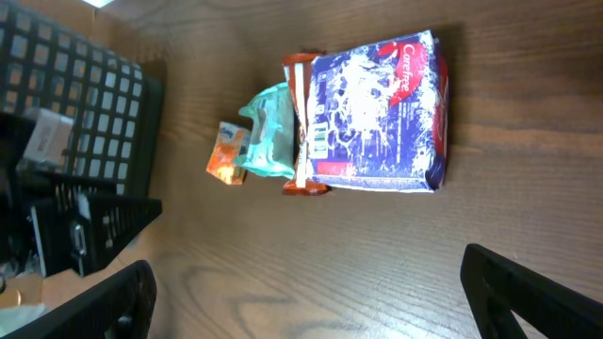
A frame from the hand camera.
Query: Report the depth value at pixel (240, 157).
Result: 0.363 m
Query: Estimate the distance from the camera to pixel (233, 101).
Result: 0.448 m
Query: camera to pixel (558, 119) distance pls
Result: 0.228 m
Query: Distance of pixel (454, 104) from the lens?
Result: 0.272 m
Query: Pixel (343, 38) is how far from the camera?
Result: 0.349 m
Query: What distance separates pixel (537, 160) from the camera?
Result: 0.232 m
Query: please estimate depth for pixel (143, 280)
Result: 0.090 m
